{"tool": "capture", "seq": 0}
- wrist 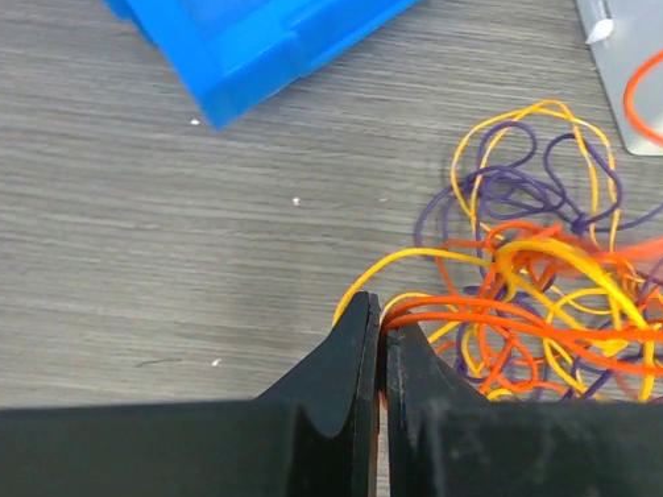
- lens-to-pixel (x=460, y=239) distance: 237mm
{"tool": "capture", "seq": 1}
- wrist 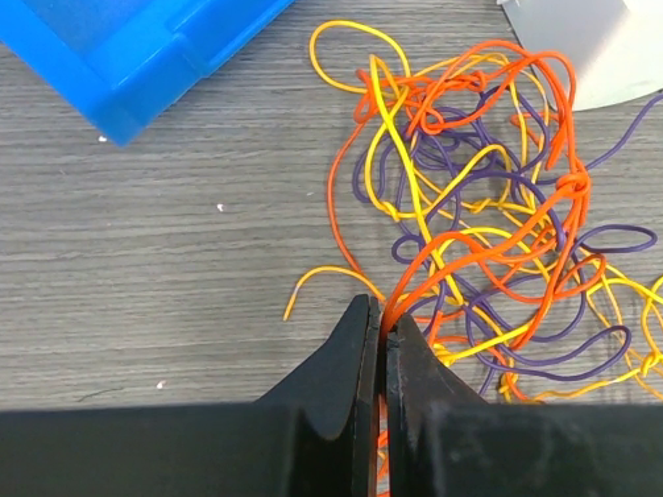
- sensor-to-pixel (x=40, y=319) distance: 233mm
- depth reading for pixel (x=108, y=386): 228mm
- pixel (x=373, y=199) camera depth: 218mm
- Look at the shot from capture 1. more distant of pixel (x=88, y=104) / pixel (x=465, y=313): pixel (x=465, y=313)
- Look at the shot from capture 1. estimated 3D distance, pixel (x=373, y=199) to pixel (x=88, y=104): 100mm
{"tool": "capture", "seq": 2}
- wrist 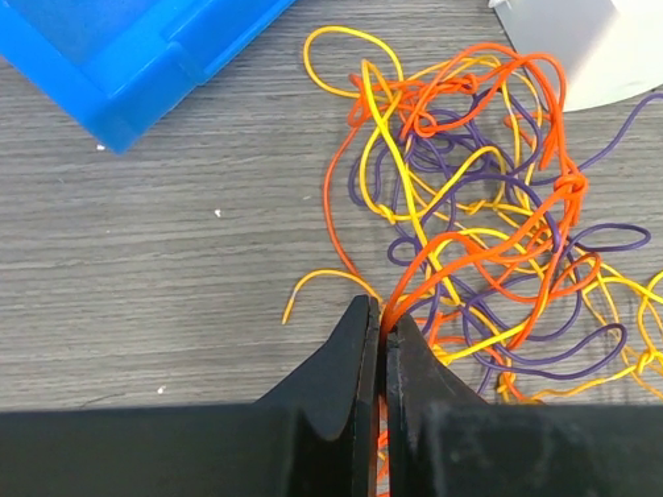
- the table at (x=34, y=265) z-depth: 239mm
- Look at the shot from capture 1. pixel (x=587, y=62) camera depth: 206mm
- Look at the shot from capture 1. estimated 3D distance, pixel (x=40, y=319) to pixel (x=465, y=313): 165mm
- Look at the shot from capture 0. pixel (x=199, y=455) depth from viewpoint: 34mm
